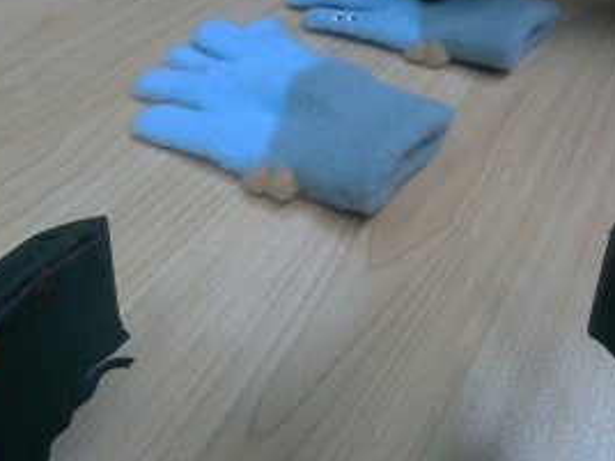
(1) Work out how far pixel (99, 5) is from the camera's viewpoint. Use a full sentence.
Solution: Pixel (99, 5) has a depth from the camera of 10.7 in.
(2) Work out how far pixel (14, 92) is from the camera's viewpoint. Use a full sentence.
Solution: Pixel (14, 92) has a depth from the camera of 8.4 in.
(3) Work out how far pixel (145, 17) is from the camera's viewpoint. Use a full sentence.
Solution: Pixel (145, 17) has a depth from the camera of 10.3 in.
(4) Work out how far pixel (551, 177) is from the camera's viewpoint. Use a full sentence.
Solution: Pixel (551, 177) has a depth from the camera of 6.9 in.
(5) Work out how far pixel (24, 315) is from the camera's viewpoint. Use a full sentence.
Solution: Pixel (24, 315) has a depth from the camera of 2.6 in.
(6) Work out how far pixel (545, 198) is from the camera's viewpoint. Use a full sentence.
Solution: Pixel (545, 198) has a depth from the camera of 6.7 in.
